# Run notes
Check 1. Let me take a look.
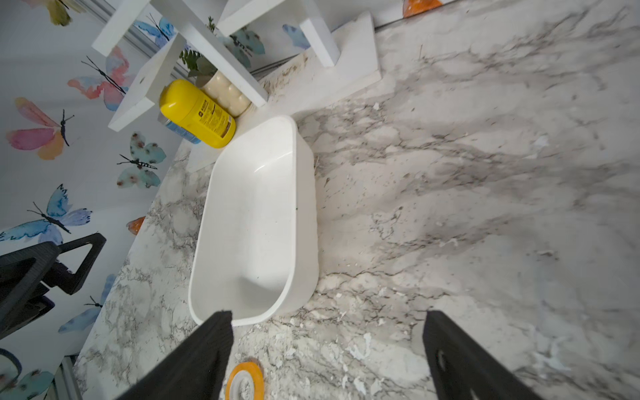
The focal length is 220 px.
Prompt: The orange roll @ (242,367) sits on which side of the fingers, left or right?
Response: left

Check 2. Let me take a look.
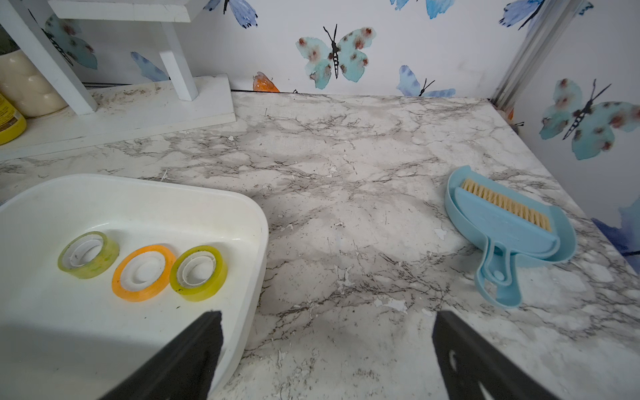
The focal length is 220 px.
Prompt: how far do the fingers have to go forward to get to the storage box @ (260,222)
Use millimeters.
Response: 107

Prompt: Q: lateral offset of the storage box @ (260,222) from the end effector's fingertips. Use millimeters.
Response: left 55

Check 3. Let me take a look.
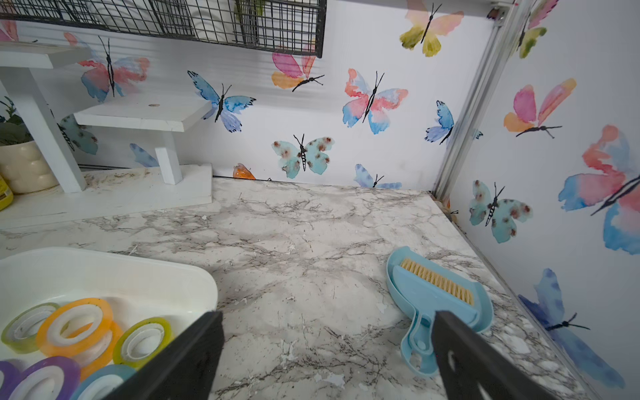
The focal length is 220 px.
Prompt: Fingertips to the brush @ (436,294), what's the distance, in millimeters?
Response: 279

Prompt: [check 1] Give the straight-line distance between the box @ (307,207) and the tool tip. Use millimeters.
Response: 162

